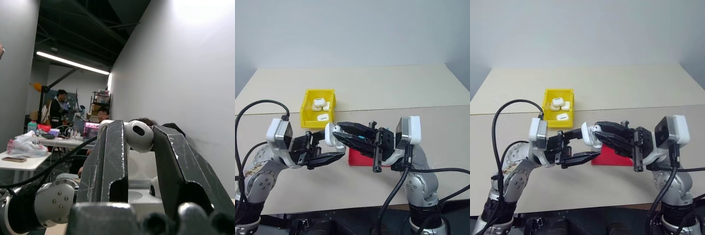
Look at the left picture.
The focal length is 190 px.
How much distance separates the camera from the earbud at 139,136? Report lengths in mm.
93
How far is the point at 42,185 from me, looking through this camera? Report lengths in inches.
11
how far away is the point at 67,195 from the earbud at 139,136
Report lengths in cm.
19
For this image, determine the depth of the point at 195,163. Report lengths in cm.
6
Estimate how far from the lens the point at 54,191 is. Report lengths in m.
0.25
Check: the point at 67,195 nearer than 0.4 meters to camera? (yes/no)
yes
